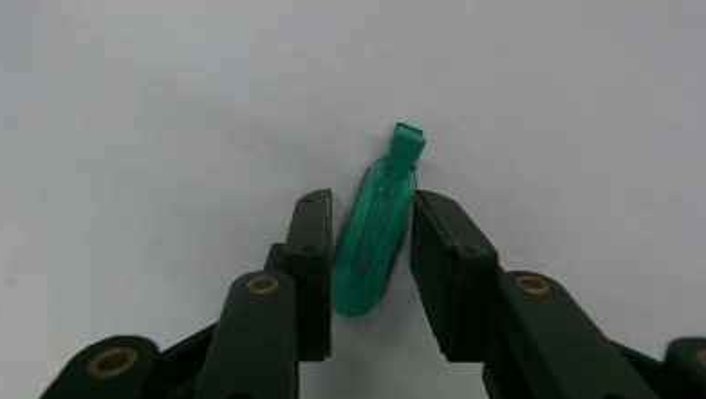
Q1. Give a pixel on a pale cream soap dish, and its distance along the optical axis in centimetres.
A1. I can't answer that: there isn't a pale cream soap dish in the photo.

Q2. Where along the depth axis is the white sheet seen at [139, 94], counting from the camera? Round it.
A2. 11 centimeters.

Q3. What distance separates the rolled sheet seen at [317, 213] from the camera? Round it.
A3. I don't see the rolled sheet anywhere in the frame.

